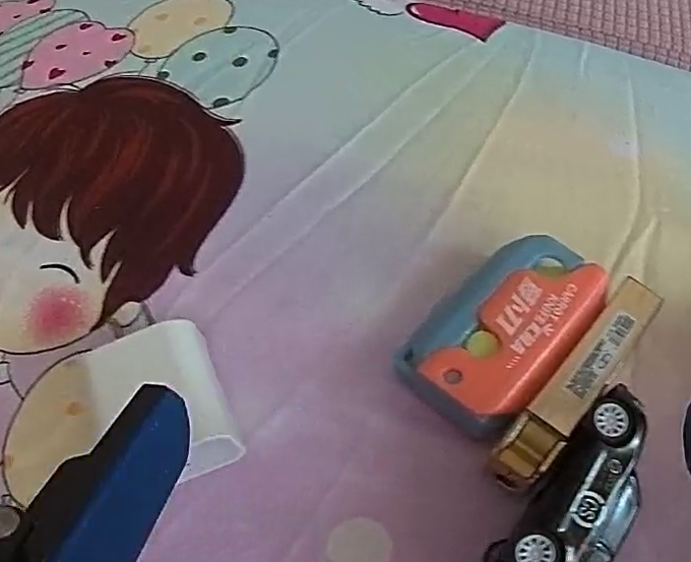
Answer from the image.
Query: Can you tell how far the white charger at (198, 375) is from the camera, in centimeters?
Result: approximately 18.3 cm
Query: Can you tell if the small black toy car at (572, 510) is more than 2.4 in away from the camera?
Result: yep
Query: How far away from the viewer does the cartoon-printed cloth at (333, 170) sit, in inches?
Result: approximately 9.7 in
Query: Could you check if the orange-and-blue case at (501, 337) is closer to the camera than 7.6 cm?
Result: nope
